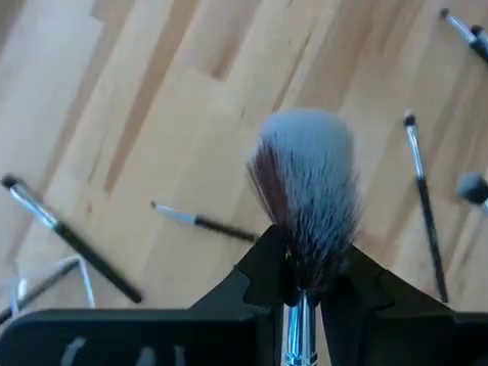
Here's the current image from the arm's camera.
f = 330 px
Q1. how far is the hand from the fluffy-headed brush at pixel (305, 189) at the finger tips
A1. The gap from the gripper tips to the fluffy-headed brush at pixel (305, 189) is around 4 centimetres.

